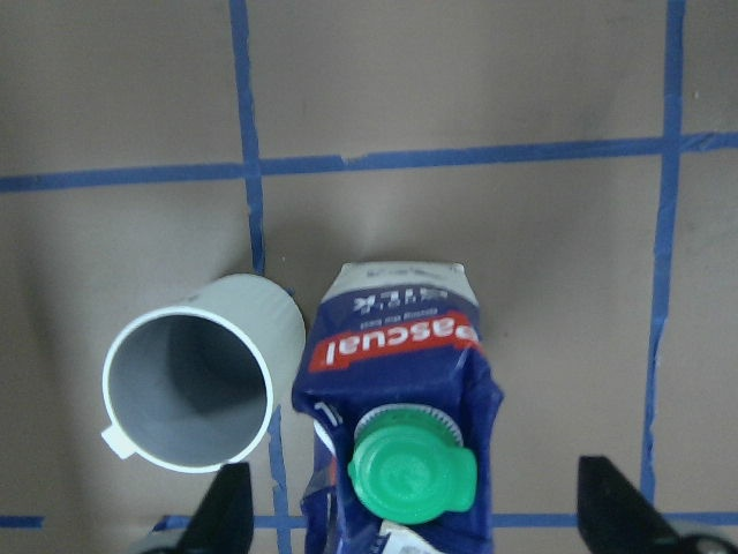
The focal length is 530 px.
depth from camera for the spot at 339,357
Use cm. 17.8 cm
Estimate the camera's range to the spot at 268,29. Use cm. 30.5 cm
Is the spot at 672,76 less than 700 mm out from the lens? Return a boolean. True
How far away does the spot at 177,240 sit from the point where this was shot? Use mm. 334 mm
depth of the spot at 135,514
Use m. 0.375 m
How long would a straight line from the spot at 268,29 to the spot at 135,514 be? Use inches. 13.2 in
